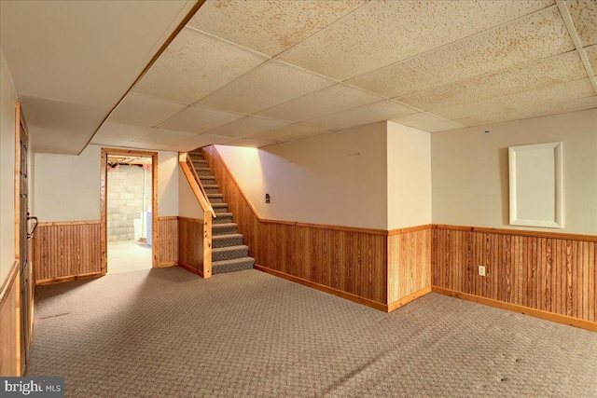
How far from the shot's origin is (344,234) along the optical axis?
407 cm

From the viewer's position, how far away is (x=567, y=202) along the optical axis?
126 inches

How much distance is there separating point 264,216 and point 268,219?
0.14 meters

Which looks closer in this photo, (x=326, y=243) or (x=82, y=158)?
(x=326, y=243)

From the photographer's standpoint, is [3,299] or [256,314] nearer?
[3,299]

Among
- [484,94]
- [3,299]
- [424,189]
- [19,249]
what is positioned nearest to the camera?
[3,299]

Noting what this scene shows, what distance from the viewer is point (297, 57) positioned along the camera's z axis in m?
1.91

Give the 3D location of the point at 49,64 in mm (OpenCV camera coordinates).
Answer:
(-1440, -778, 1797)

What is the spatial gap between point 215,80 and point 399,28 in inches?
52.5

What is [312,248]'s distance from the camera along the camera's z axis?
14.9ft

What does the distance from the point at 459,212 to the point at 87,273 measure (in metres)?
5.75

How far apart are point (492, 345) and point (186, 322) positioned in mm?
2960

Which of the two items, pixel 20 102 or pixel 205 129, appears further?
pixel 205 129

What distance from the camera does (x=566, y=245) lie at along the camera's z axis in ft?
10.5

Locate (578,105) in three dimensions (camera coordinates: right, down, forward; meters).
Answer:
(2.65, -0.88, 2.93)

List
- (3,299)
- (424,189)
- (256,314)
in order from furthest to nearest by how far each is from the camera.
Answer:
(424,189), (256,314), (3,299)

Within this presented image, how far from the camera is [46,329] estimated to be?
3078 millimetres

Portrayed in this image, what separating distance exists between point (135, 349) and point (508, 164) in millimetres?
4268

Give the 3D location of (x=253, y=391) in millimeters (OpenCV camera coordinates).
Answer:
(-310, 1325, 2129)

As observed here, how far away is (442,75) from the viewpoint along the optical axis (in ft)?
7.21

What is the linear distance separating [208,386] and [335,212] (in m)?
2.58

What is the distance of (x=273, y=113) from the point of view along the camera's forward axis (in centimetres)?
324

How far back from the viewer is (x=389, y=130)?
360 cm
